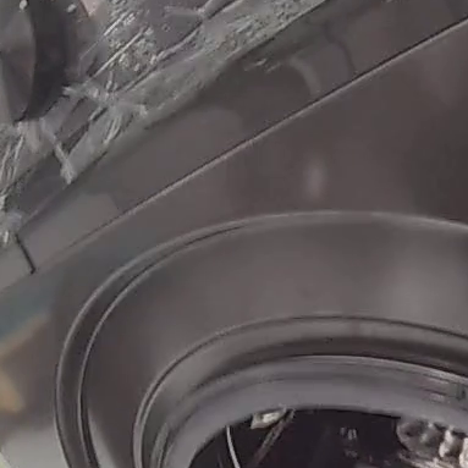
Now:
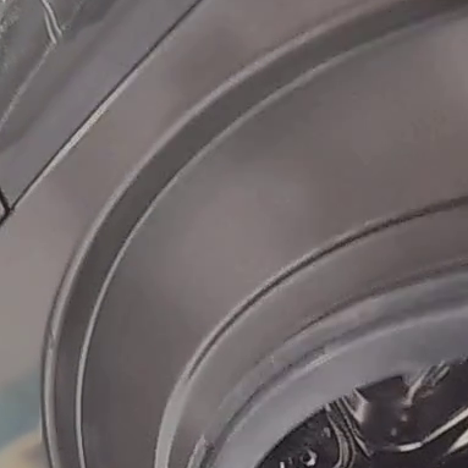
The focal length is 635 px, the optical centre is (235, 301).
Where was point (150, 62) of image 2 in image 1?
[138, 213]
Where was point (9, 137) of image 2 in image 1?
[34, 225]
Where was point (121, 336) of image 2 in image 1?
[114, 356]
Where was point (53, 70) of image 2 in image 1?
[70, 199]
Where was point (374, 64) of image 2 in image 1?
[279, 244]
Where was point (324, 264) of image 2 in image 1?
[248, 339]
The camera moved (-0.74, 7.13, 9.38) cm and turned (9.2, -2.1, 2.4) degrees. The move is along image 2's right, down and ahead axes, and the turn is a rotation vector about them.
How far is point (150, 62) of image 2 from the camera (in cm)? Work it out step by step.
In image 1: (138, 213)
Lens distortion: too large to triangulate
Depth ~ 16.5 cm
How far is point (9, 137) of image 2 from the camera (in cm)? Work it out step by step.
In image 1: (34, 225)
Lens distortion: too large to triangulate
Depth ~ 20.3 cm
